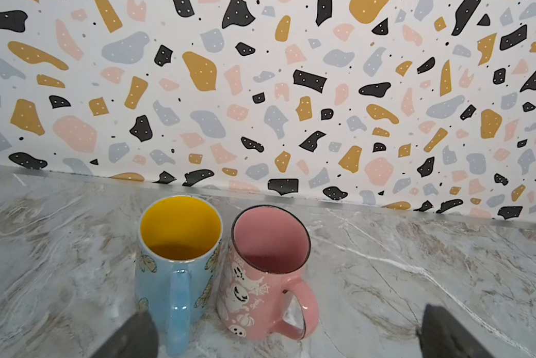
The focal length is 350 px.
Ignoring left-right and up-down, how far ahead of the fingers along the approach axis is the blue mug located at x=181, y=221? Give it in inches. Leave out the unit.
9.8

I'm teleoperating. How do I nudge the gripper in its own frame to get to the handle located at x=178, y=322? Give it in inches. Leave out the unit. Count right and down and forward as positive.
(-3.8, 7.4, 5.6)

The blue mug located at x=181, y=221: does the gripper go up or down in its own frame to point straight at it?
down

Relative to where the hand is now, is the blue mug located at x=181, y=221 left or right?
left

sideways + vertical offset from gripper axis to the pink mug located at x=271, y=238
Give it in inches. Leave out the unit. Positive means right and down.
(-0.8, 7.8)

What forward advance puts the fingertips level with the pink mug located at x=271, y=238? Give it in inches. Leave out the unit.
9.9

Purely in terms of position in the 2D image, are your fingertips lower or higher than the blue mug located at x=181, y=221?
lower

